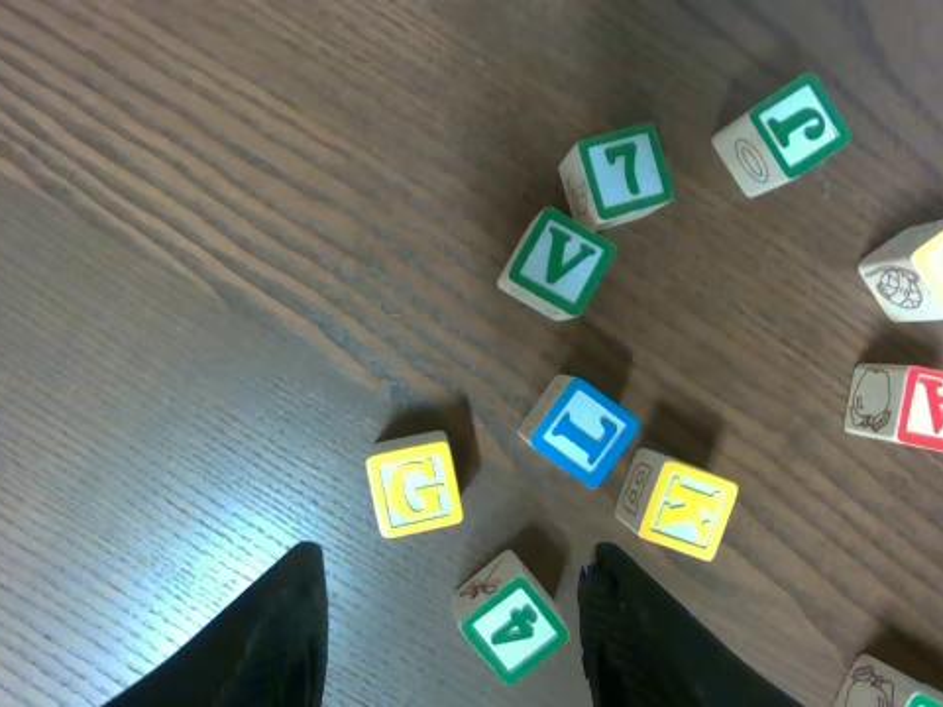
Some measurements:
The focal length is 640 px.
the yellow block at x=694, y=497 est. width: 29 mm
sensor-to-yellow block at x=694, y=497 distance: 231 mm
